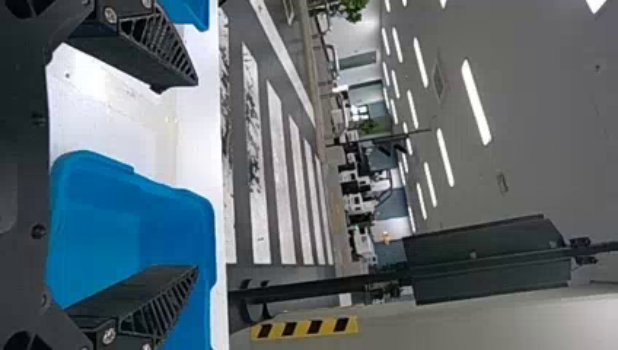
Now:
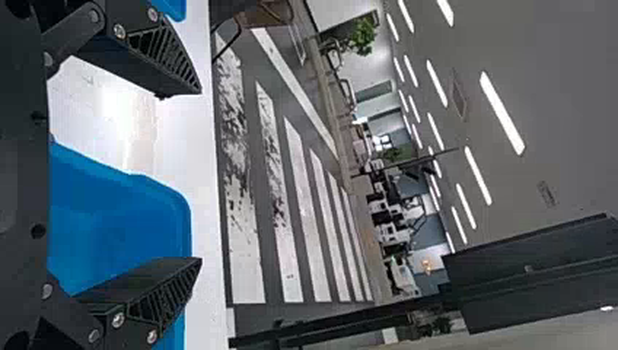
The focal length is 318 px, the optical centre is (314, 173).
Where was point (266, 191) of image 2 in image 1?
[244, 157]
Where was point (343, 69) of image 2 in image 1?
[330, 34]
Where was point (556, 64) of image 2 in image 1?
[531, 66]
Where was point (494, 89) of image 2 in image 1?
[473, 78]
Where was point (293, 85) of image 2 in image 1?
[278, 46]
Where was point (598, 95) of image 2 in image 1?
[561, 101]
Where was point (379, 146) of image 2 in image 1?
[356, 116]
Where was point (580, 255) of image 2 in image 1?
[517, 248]
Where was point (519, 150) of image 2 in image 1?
[486, 141]
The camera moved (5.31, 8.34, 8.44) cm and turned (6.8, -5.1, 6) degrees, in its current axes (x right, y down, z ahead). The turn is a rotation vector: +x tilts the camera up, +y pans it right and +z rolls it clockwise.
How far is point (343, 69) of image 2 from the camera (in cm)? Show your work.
In image 1: (330, 34)
Lens distortion: small
Without the rotation = (330, 34) rotated by (-6.8, 5.1, -6) degrees = (345, 74)
Parallax in y = 74 − 69 = 5 px, too small to triangulate
Estimated depth ≈ 738.9 cm
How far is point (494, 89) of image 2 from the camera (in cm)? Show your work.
In image 1: (473, 78)
Lens distortion: small
Without the rotation = (473, 78) rotated by (-6.8, 5.1, -6) degrees = (495, 97)
Parallax in y = 97 − 89 = 8 px, too small to triangulate
Estimated depth ≈ 426.6 cm
